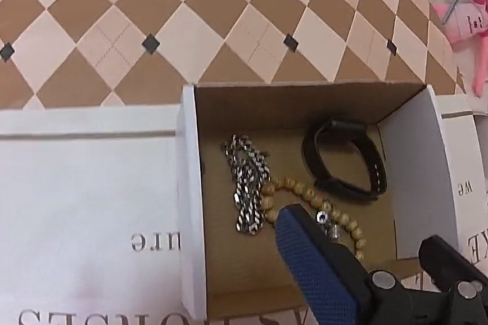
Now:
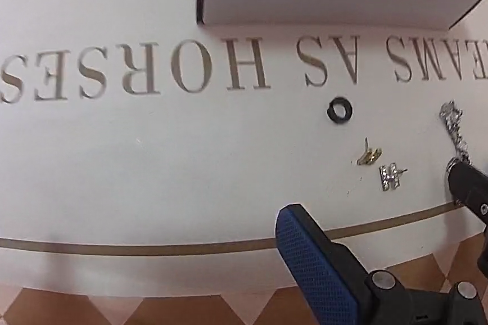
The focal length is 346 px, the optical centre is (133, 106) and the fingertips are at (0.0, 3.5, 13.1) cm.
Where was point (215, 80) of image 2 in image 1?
out of view
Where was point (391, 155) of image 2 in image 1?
out of view
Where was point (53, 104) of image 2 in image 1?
out of view
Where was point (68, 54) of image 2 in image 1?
[76, 317]
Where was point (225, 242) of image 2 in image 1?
out of view
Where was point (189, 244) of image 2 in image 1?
out of view
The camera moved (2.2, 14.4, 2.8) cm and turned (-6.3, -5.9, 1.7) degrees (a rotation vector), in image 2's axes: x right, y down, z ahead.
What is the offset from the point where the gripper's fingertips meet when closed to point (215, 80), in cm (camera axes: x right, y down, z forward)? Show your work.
Match in image 1: out of view, so can't triangulate
Depth by eye ≈ 16.6 cm
Right of the camera = (x − centre x) × depth / focal length = (215 − 133) × 16.6 / 346 = 3.9 cm
Down from the camera = (y − centre y) × depth / focal length = (80 − 106) × 16.6 / 346 = -1.2 cm
Offset = (right, down, depth) − fingertips = (3.9, -1.2, 16.6) − (0.0, 3.5, 13.1) = (3.9, -4.7, 3.5) cm
Between the fingers? no
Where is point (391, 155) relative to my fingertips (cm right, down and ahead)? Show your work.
Match in image 1: out of view, so can't triangulate
Depth by eye ≈ 14.0 cm
Right of the camera ≈ 13.3 cm
Down from the camera ≈ 2.5 cm
Offset = (right, down, depth) − fingertips = (13.3, 2.5, 14.0) − (0.0, 3.5, 13.1) = (13.3, -1.0, 0.9) cm
Between the fingers? no
